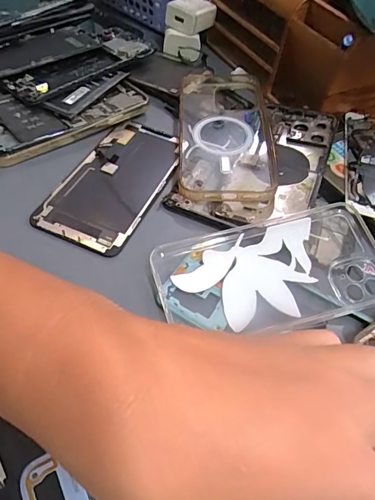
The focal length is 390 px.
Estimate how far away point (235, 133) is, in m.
0.355
